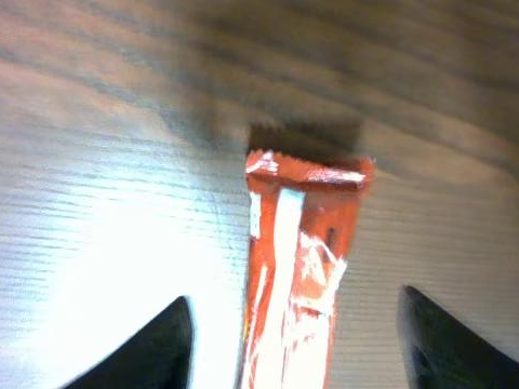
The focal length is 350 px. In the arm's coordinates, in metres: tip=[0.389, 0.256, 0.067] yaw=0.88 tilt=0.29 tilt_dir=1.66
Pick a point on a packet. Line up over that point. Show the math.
Packet: at (306, 195)
Going straight down, the gripper lands at: (261, 249)
Offset right in the picture ≈ 0.017 m
Offset up in the picture ≈ 0.023 m
Picture right, in the arm's axes = (cos(yaw), sin(yaw)) = (cos(0.88), sin(0.88)) = (0.637, 0.771)
Picture up, in the arm's axes = (-sin(yaw), cos(yaw)) = (-0.771, 0.637)
Move = offset right · picture right + offset up · picture up = 0.017 · (0.637, 0.771) + 0.023 · (-0.771, 0.637) = (-0.007, 0.028) m
Target = tip + move = (0.389, 0.256) + (-0.007, 0.028) = (0.382, 0.284) m
Length of the move = √((-0.007)² + 0.028²) = 0.029 m
Already lined up (within 0.02 m)? 0.029 ≥ 0.02, so no
